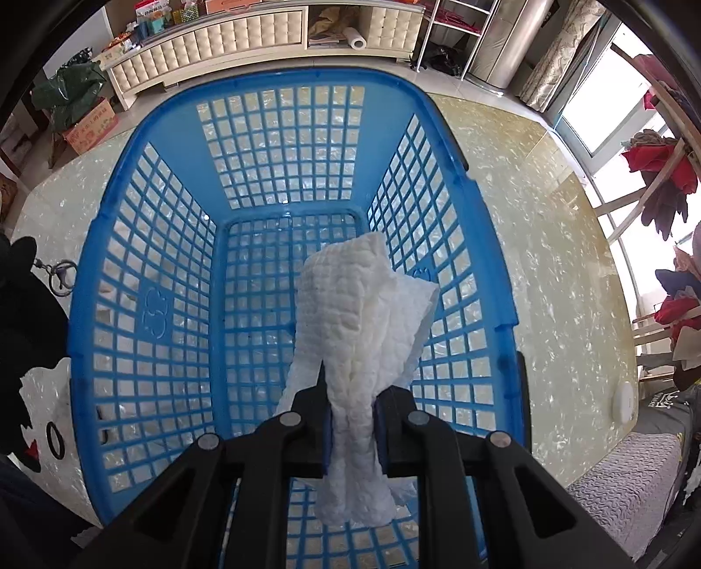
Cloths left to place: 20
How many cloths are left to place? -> 20 cloths
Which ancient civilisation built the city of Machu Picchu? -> Machu Picchu was built by the Inca civilisation.
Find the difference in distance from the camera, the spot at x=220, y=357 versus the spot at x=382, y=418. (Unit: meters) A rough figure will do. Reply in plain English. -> The spot at x=220, y=357 is 0.12 m farther back.
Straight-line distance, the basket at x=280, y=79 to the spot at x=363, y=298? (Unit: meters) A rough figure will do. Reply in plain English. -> About 0.14 m.
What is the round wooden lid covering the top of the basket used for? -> The basket has no lid; its top is open.
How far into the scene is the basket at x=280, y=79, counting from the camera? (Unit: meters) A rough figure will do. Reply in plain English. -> 0.12 m or so.
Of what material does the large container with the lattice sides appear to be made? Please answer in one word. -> Plastic
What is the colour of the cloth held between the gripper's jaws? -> White
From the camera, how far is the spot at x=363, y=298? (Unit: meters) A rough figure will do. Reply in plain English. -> I'd estimate 0.10 m.
